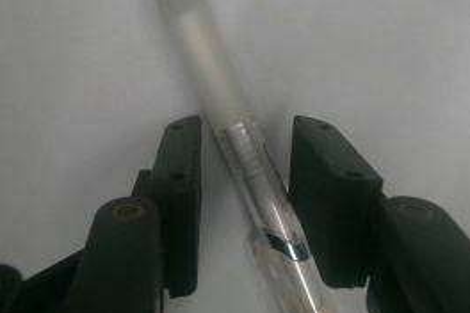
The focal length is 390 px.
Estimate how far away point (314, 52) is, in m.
0.110
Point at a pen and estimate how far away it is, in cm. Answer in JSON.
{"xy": [282, 249], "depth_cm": 11.3}
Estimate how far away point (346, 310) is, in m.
0.110
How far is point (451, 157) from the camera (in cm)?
11.8
